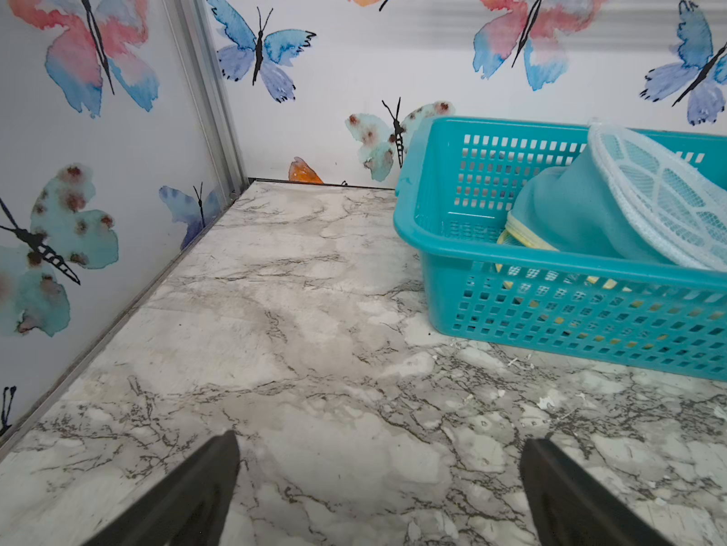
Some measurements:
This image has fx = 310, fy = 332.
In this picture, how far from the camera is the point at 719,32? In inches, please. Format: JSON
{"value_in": 12.8}
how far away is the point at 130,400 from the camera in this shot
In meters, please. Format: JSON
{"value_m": 0.220}
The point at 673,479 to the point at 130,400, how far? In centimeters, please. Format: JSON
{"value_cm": 35.2}
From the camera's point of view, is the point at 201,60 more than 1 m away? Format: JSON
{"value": false}
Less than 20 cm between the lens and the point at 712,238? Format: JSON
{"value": false}
